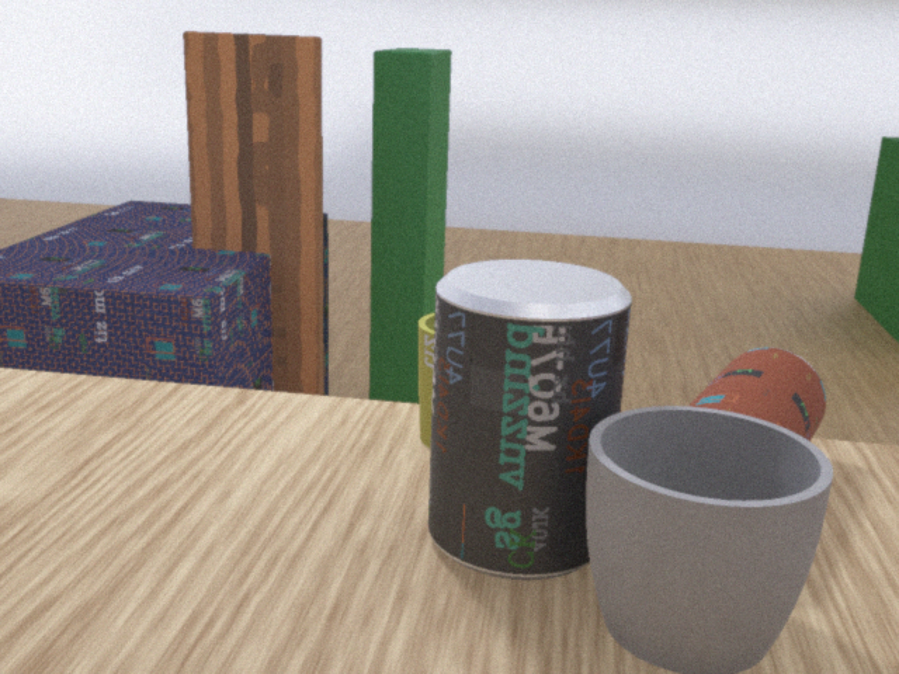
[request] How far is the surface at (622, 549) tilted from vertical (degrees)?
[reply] 5°.
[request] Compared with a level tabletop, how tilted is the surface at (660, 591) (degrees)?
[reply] 82°.
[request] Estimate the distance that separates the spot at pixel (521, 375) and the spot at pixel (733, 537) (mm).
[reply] 91 millimeters.
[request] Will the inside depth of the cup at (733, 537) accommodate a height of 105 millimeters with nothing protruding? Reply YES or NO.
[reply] NO.
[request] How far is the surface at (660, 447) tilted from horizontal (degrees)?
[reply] 88°.
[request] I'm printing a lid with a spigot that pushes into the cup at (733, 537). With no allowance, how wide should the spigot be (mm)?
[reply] 72 millimeters.
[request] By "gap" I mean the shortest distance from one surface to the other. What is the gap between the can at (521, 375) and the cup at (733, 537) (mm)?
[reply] 5 millimeters.
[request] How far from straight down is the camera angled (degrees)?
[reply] 72°.
